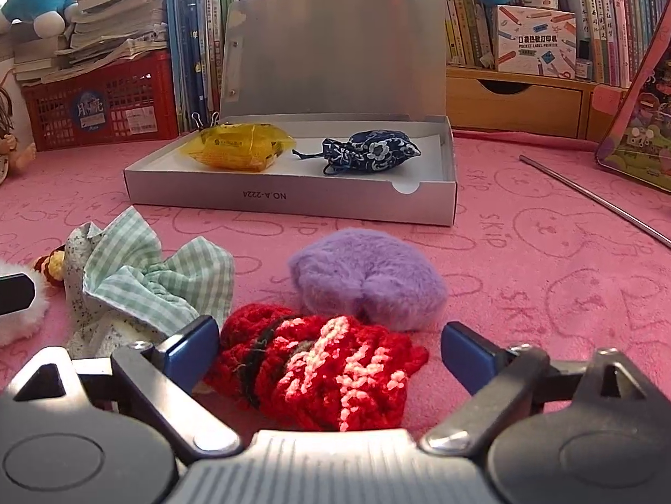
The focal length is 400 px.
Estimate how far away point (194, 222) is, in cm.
31.5
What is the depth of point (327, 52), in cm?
51.3
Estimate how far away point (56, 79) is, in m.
0.495
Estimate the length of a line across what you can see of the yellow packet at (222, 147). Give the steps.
Real size ≈ 12.4 cm
Edge pixels: (181, 147), (293, 147)
Size in pixels = 293 − 181 = 112 px
